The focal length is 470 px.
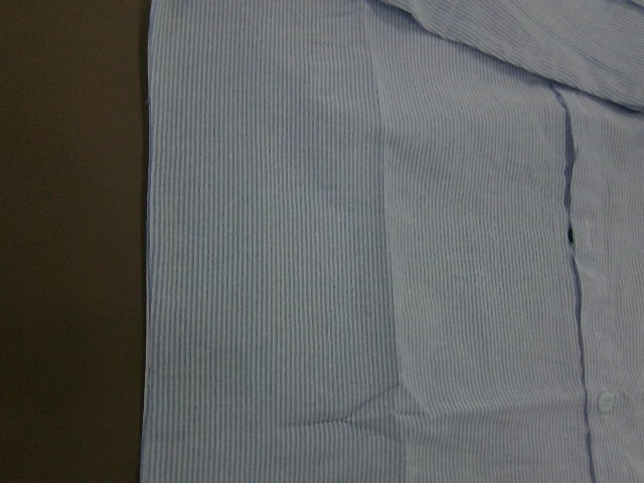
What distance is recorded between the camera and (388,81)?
284 mm

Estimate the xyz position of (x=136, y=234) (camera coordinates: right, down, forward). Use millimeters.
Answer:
(-95, -5, 238)

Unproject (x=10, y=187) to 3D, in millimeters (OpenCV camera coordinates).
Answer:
(-150, -27, 225)

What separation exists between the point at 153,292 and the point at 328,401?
0.106m

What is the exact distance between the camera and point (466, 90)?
0.982 ft

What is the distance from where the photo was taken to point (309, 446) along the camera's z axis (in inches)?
9.50

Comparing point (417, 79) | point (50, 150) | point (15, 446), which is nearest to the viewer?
point (15, 446)

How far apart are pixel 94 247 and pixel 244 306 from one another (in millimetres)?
80

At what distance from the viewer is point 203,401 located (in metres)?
0.234

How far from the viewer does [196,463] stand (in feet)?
0.749

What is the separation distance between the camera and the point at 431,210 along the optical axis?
0.281m

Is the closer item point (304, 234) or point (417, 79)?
point (304, 234)

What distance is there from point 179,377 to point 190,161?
111mm

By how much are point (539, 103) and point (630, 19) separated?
11.6cm

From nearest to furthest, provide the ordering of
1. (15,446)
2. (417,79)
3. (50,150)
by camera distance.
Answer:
(15,446)
(50,150)
(417,79)

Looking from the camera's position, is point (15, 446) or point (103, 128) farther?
point (103, 128)

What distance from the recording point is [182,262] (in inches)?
9.49

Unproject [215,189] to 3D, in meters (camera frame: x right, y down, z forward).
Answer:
(-0.057, -0.029, 0.249)

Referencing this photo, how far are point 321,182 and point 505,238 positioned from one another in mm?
122

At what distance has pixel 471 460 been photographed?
0.262 meters

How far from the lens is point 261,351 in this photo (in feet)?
0.796

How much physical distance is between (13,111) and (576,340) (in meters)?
0.343

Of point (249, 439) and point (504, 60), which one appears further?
point (504, 60)
